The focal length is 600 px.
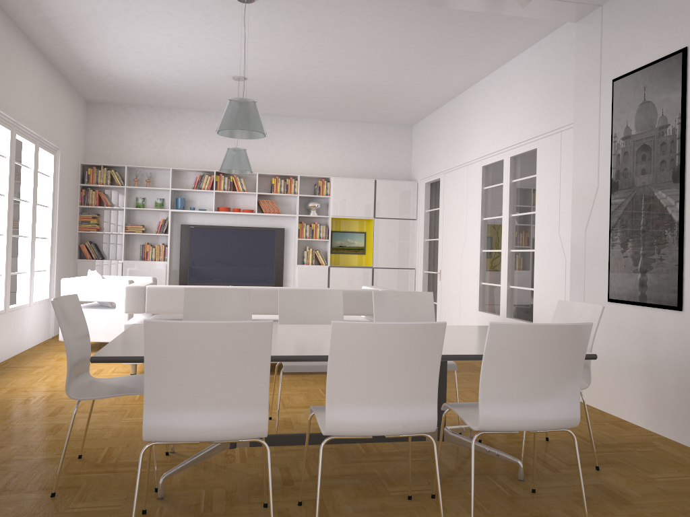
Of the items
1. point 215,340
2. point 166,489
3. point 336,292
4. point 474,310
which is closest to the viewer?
point 215,340

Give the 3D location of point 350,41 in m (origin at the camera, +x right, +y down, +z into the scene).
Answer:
(0.05, -2.21, 6.44)

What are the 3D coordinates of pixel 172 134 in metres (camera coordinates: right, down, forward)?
(-2.80, -1.80, 9.69)

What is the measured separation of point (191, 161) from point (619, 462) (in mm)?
7905

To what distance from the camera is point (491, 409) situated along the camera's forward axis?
2527 mm

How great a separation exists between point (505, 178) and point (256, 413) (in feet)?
17.5

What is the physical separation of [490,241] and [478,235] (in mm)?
256

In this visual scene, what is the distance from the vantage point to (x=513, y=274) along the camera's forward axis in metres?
6.78

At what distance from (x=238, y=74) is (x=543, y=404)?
250 inches

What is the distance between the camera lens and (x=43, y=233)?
752 centimetres

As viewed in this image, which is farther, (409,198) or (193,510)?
(409,198)

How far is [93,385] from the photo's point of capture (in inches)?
125

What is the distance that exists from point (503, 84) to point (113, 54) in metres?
4.63

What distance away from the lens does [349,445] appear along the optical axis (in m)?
3.72

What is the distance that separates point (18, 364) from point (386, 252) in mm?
5720

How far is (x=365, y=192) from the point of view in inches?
390

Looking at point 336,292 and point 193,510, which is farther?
point 336,292

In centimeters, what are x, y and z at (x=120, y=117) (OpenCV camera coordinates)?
(-357, -205, 953)

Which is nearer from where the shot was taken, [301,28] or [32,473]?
[32,473]

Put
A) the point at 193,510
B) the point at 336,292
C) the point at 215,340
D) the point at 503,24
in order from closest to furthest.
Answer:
the point at 215,340, the point at 193,510, the point at 336,292, the point at 503,24

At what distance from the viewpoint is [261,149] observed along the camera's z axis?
996cm

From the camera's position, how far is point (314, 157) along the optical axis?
1014 cm

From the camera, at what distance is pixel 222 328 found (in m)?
2.21
